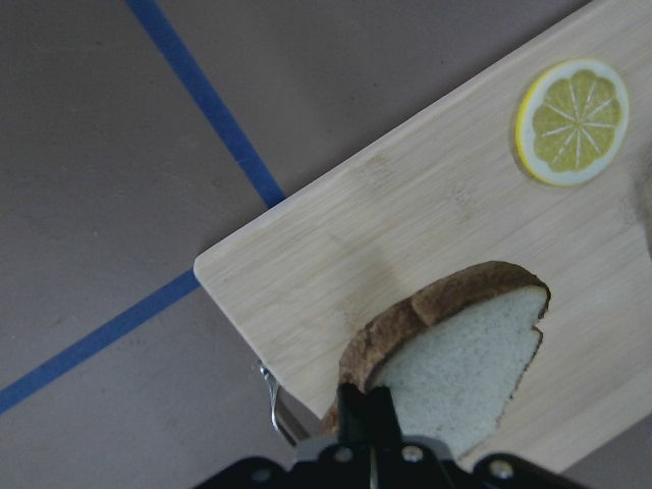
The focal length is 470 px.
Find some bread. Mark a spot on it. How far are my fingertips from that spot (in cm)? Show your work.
Where the fingertips would meet: pixel (362, 415), depth ≈ 16.0 cm
Bread: pixel (451, 350), depth ≈ 14.7 cm
Forward = object depth - fingertip depth = 14.7 - 16.0 = -1.3 cm
Right of the fingertips ≈ 2.7 cm
Down from the fingertips ≈ -2.5 cm
Straight-line distance = √(forward² + right² + down²) = √((-1.3)² + 2.7² + (-2.5)²) = 3.9 cm
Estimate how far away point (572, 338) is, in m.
0.26
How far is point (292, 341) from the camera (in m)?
0.23
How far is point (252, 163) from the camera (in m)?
0.22
